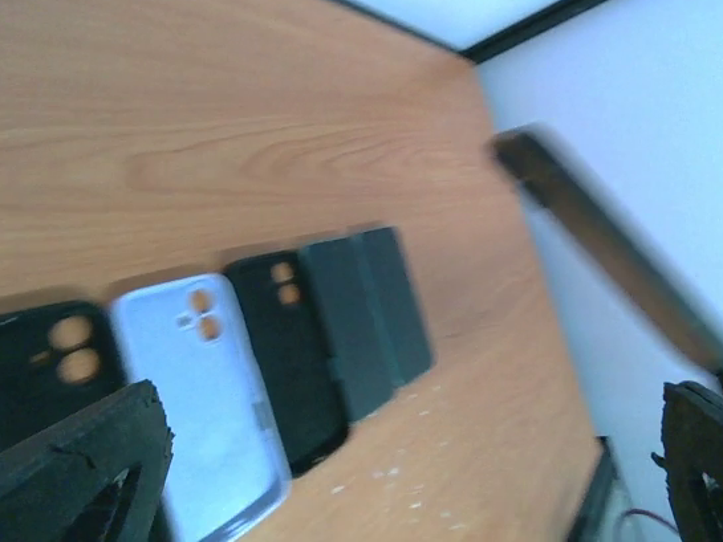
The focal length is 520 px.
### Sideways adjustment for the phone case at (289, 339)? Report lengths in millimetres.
87 millimetres left.

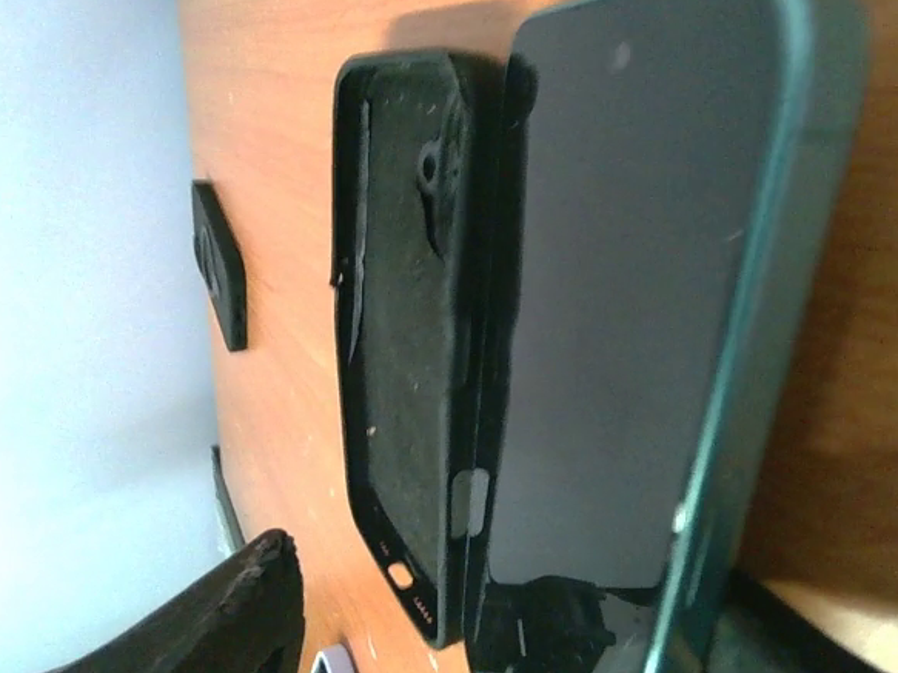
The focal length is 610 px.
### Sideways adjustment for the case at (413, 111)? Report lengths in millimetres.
16 millimetres left.

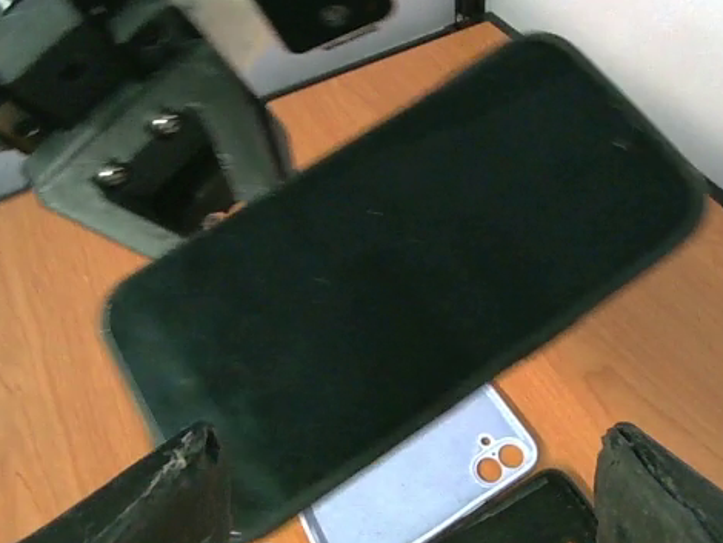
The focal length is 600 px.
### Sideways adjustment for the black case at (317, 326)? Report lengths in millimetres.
23 millimetres left.

